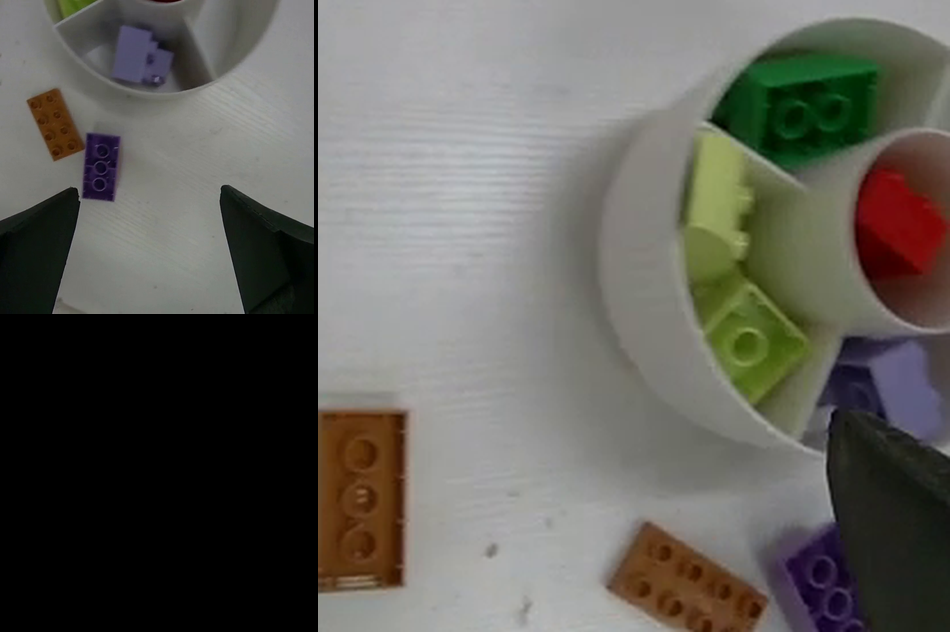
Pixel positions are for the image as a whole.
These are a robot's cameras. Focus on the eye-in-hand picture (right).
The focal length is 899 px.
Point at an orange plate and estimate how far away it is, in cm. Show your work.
Location: (360, 500)
Edges: (360, 411), (360, 589)
Size in pixels = 589 - 411 = 178 px
True size ≈ 6.4 cm
Depth = focal length × true size / size in pixels = 899 × 6.4 / 178 = 32.3 cm
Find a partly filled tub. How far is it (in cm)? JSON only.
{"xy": [641, 264], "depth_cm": 28.7}
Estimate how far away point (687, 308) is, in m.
0.267
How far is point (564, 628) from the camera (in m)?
0.352
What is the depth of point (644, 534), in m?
0.357
